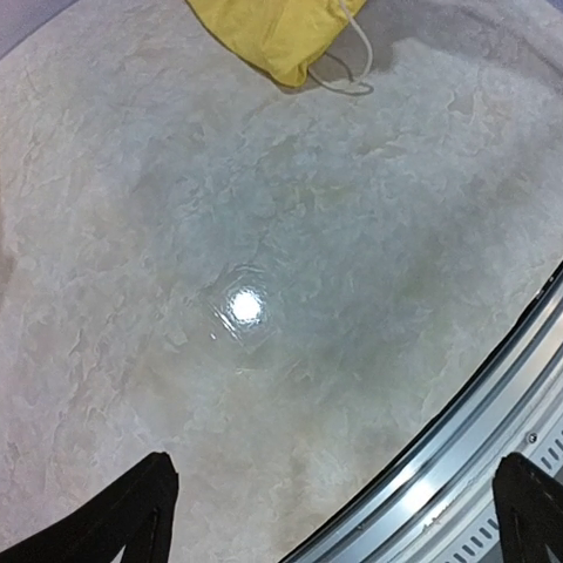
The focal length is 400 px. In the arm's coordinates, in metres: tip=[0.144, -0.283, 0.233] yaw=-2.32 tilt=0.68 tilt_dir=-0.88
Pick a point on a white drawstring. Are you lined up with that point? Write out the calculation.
White drawstring: at (332, 85)
Where the gripper would land if lowered straight down: (306, 407)
Offset right in the picture ≈ 0.021 m
Offset up in the picture ≈ 0.318 m
Picture right, in the arm's axes = (cos(yaw), sin(yaw)) = (cos(-2.32), sin(-2.32)) = (-0.681, -0.732)
Picture up, in the arm's axes = (-sin(yaw), cos(yaw)) = (0.732, -0.681)
Move = offset right × picture right + offset up × picture up = 0.021 × (-0.681, -0.732) + 0.318 × (0.732, -0.681) = (0.218, -0.232) m
Goal = tip + move = (0.144, -0.283) + (0.218, -0.232) = (0.362, -0.515) m
Length of the move = √(0.218² + (-0.232)²) = 0.318 m
Lined up (within 0.02 m)? 0.318 ≥ 0.02, so no
